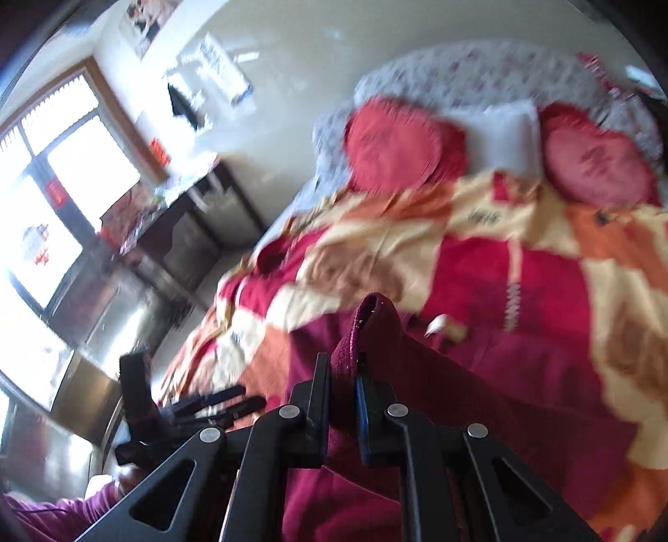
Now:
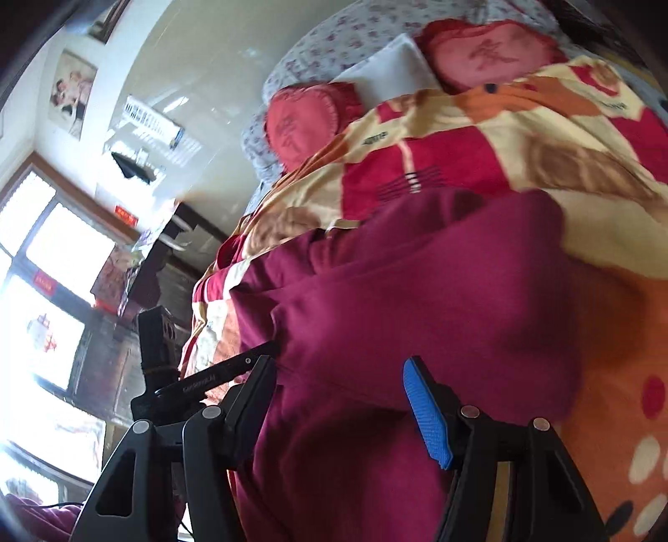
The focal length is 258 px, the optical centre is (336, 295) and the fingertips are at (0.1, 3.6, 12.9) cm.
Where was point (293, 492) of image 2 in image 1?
out of view
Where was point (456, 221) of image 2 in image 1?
[559, 398]
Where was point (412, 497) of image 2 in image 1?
out of view
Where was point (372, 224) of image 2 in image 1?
[491, 356]
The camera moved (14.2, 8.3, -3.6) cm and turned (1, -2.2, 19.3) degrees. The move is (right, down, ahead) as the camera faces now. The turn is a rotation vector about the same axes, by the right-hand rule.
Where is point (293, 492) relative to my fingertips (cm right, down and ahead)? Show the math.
Same point in image 1: out of view, so can't triangulate
Estimated depth ≈ 20.4 cm
Right of the camera ≈ -4.4 cm
Down from the camera ≈ 20.2 cm
From the fingertips = (right, down, depth) − fingertips = (-4.4, 20.2, 20.4) − (0.1, 3.6, 12.9) = (-4.5, 16.6, 7.5) cm
Would closing now pinch that exact spot? no
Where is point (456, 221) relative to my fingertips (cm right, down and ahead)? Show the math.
Same point in image 1: (559, 398)
Lens distortion: too large to triangulate
Estimated depth ≈ 19.1 cm
Right of the camera ≈ 10.0 cm
Down from the camera ≈ -6.1 cm
From the fingertips = (right, down, depth) − fingertips = (10.0, -6.1, 19.1) − (0.1, 3.6, 12.9) = (9.9, -9.7, 6.2) cm
Would closing now pinch that exact spot? no
